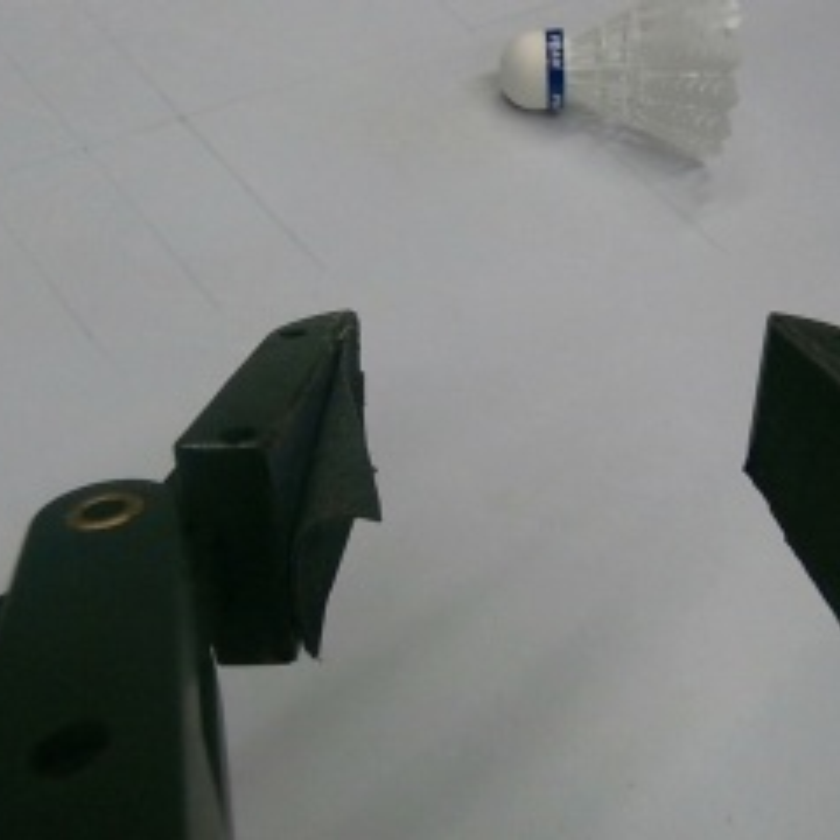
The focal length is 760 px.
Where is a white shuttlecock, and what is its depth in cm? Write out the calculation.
Position in the image: (649, 68)
Endpoints: (502, 78), (733, 78)
Apparent span = 733 − 502 = 231 px
Physical span ≈ 7.8 cm
Depth = focal length × physical span ÷ apparent span = 760 × 7.8 ÷ 231 = 25.7 cm
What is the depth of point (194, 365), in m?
0.190
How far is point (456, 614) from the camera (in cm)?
17.4
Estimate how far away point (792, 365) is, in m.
0.099
